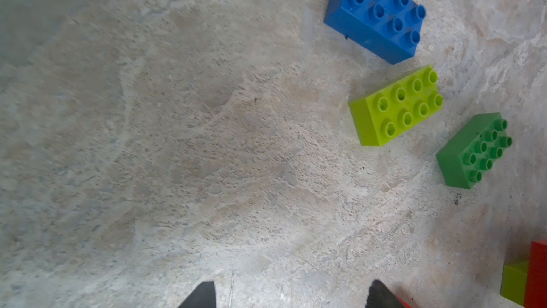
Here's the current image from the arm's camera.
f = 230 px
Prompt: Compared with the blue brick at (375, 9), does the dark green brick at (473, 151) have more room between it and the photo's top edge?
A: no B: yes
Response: B

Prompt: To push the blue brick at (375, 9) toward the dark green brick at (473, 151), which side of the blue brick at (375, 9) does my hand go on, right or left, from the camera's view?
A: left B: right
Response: A

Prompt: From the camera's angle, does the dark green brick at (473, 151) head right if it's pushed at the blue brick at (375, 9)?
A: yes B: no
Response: B

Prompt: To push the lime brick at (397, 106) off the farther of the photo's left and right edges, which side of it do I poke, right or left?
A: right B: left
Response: A

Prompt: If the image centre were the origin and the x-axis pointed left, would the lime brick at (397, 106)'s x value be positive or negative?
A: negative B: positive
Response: A

